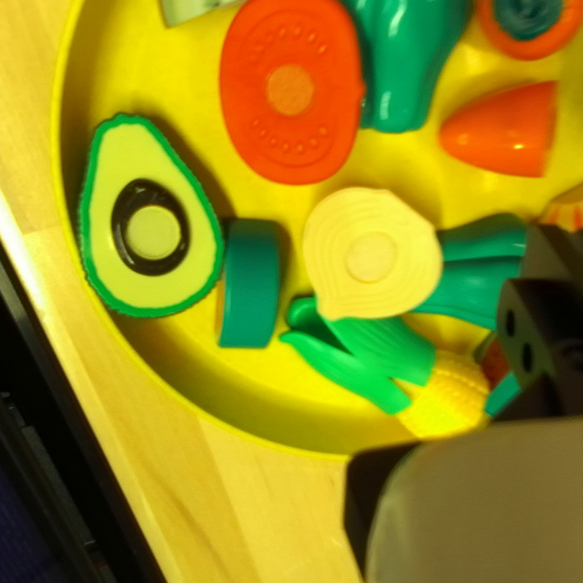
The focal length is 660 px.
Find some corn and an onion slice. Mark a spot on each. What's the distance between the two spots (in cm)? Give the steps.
Corn: at (448, 396), depth ≈ 10.3 cm
Onion slice: at (370, 255), depth ≈ 23.9 cm
Difference across the image ≈ 2.9 cm
Depth difference = 23.9 − 10.3 = 13.6 cm
Straight-line distance = √(difference across the image² + depth difference²) = √(2.9² + 13.6²) = 13.9 cm
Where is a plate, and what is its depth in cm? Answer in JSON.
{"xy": [288, 437], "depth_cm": 27.4}
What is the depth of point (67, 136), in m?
0.21
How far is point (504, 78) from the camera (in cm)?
24.5
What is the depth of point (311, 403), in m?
0.29
